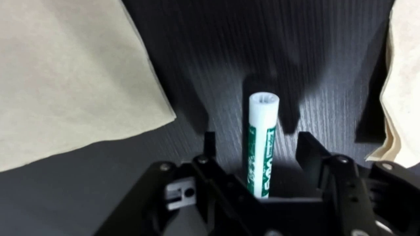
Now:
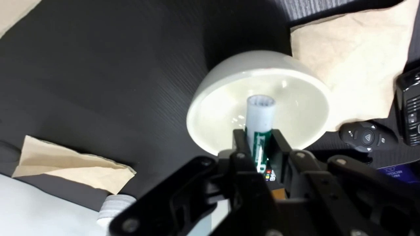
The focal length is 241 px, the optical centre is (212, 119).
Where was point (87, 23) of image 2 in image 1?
[131, 170]
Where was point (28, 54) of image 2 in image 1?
[46, 185]
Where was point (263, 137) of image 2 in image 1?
moved
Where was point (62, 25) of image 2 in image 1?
[103, 167]
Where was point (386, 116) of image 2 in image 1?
out of view
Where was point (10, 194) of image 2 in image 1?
out of view
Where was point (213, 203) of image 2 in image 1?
on the gripper
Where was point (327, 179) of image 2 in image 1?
on the gripper
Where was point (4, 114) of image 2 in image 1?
out of view
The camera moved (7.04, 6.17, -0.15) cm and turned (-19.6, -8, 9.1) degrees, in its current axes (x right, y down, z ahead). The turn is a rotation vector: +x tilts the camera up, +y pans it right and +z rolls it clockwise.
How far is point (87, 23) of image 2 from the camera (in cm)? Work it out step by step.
In image 1: (131, 170)
Lens distortion: small
With the camera's turn undone = (131, 170) rotated by (19.6, 8, -9.1) degrees = (170, 95)
Disparity in x = 170 − 87 = 83 px
Pixels from centre = 170 − 212 = -42 px
Depth = (focal length × move right − pixels from centre × move ahead) ÷ disparity = (241 × 7.04 − (-42) × (-0.15)) ÷ 83 = (1696.64 − 6.3) ÷ 83 = 1690.34 ÷ 83 = 20.4 cm
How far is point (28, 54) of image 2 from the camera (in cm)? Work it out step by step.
In image 1: (46, 185)
Lens distortion: small
With the camera's turn undone = (46, 185) rotated by (19.6, 8, -9.1) degrees = (102, 119)
Disparity in x = 102 − 28 = 74 px
Pixels from centre = 102 − 212 = -110 px
Depth = (focal length × move right − pixels from centre × move ahead) ÷ disparity = (241 × 7.04 − (-110) × (-0.15)) ÷ 74 = (1696.64 − 16.5) ÷ 74 = 1680.14 ÷ 74 = 22.7 cm
